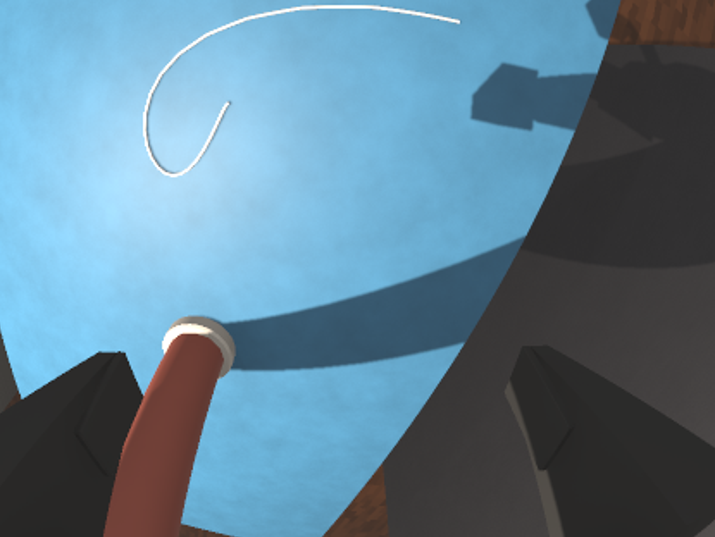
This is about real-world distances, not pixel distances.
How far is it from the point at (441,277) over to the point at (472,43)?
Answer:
0.243 m.
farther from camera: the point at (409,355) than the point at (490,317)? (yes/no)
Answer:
No.
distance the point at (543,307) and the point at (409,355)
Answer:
0.334 m.
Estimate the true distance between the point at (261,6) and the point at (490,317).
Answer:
0.728 m.
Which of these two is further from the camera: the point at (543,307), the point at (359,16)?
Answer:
The point at (543,307).
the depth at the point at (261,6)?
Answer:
0.272 m.
